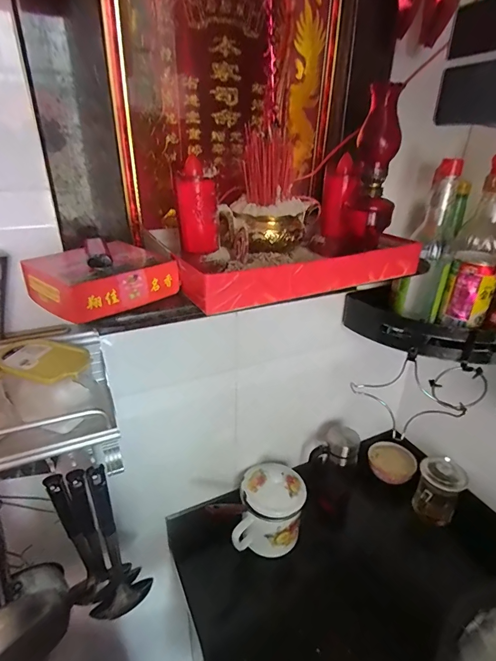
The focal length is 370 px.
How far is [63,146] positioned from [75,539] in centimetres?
49.2

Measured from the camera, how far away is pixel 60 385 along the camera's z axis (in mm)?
429

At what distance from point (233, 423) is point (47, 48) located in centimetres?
60.0

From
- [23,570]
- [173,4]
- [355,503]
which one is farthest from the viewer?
[355,503]

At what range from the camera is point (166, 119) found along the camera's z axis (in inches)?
19.03

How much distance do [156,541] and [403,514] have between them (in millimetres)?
590

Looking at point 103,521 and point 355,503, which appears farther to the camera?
point 355,503

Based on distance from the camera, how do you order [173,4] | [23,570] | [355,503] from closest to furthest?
[173,4]
[23,570]
[355,503]

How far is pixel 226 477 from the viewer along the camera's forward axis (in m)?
0.754

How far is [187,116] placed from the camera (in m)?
0.496

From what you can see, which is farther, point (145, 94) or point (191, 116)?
point (191, 116)

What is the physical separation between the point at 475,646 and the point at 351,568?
1.414 ft

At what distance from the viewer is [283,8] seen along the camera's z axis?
497 mm

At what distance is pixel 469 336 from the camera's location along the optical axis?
1.870 ft

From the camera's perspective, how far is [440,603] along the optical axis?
0.774 metres

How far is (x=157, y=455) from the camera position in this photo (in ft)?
2.192

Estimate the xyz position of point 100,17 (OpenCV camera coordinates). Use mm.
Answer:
(-154, -328, 388)

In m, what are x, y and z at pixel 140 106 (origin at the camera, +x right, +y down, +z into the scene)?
(-0.131, -0.273, 0.453)

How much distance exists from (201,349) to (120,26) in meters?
0.422

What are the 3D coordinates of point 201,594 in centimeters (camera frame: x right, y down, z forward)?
(-9.5, 53.8, 75.5)

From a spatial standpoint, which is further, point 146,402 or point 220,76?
point 146,402

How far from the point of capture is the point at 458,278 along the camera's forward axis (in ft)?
1.888

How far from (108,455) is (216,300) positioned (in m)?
0.262
